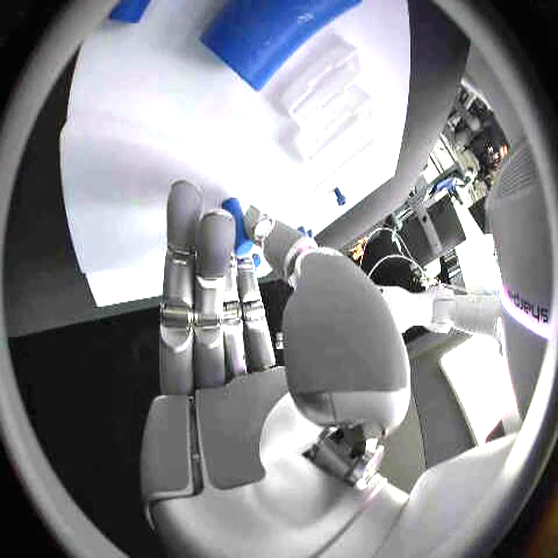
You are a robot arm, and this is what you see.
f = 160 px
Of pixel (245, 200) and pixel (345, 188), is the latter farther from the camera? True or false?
True.
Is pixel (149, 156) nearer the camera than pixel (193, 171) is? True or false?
True.
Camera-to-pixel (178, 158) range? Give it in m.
0.078 meters.
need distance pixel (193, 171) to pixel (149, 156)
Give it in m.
0.032 meters.
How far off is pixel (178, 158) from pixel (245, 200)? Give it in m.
0.077 meters.
